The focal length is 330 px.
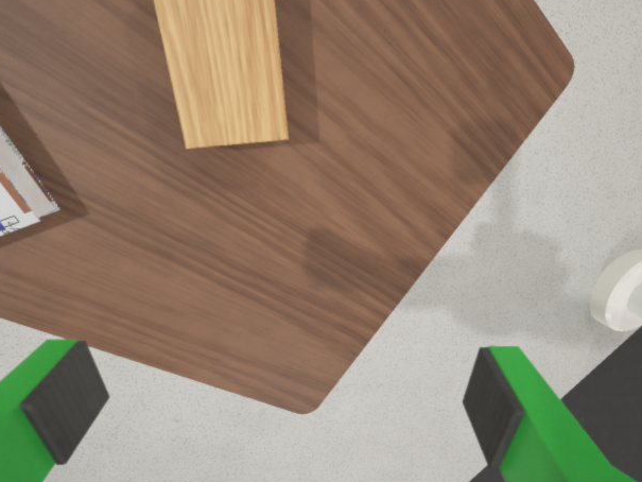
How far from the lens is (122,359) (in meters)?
0.24

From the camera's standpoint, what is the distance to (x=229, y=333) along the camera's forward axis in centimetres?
25.7

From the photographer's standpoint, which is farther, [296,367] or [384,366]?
[384,366]

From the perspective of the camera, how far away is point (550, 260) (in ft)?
1.04

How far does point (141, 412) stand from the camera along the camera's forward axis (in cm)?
26.3

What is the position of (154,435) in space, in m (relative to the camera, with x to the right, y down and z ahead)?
(-0.138, 0.161, 0.273)

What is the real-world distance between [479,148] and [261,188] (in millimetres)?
170

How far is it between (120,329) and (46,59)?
0.17 meters

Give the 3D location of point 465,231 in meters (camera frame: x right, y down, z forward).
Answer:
(0.123, -0.008, 0.279)

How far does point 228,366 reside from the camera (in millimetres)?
267

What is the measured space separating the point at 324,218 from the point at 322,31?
0.12 meters

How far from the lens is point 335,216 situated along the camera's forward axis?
244 millimetres

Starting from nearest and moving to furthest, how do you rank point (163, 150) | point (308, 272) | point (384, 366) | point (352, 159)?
1. point (163, 150)
2. point (352, 159)
3. point (308, 272)
4. point (384, 366)

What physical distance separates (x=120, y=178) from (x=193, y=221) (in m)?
0.05

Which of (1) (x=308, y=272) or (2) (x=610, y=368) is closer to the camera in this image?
(1) (x=308, y=272)

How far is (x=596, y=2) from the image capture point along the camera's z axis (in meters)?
0.24

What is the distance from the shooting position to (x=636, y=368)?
1.64 meters
